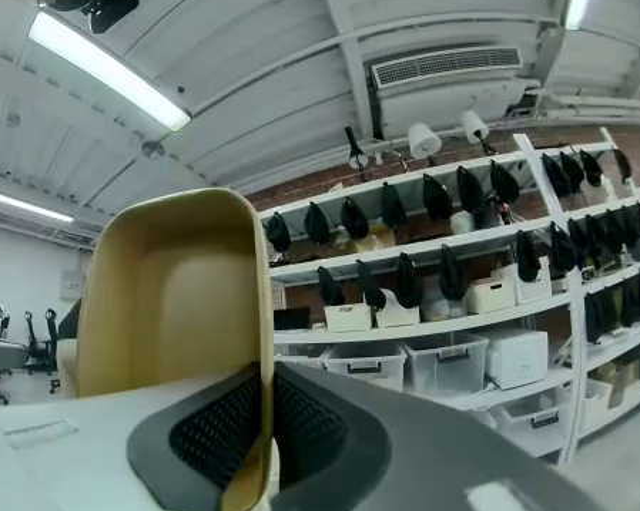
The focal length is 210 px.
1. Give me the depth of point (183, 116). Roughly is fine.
about 113 centimetres
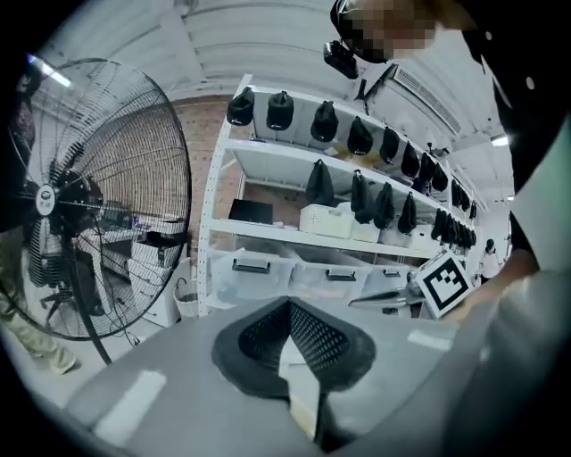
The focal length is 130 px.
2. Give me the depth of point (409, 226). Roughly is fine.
about 67 centimetres
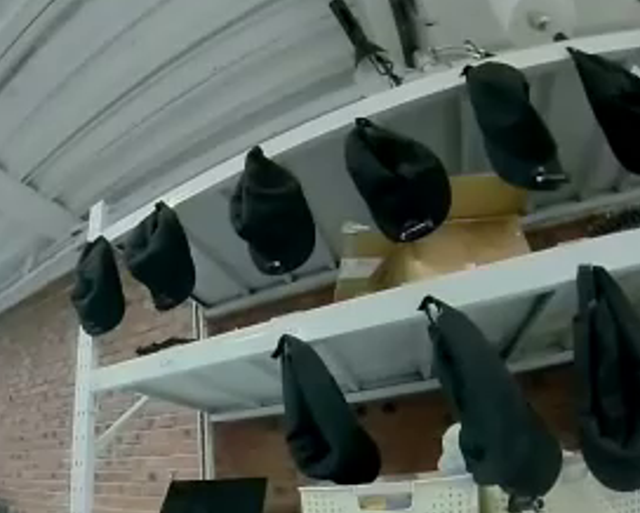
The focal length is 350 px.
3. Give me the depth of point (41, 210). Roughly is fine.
about 180 centimetres
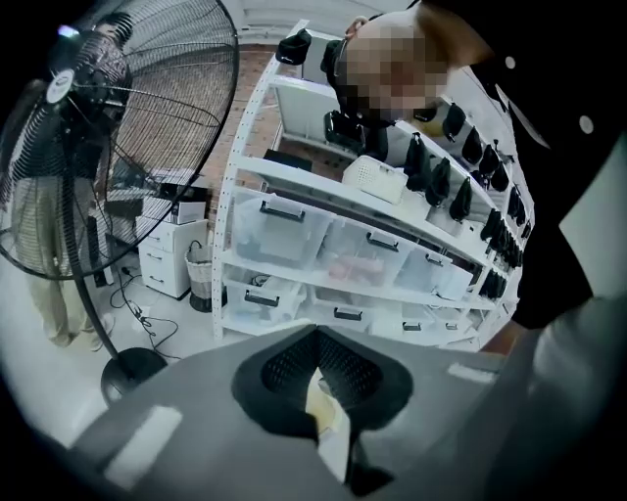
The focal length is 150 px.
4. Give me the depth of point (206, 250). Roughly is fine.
about 112 centimetres
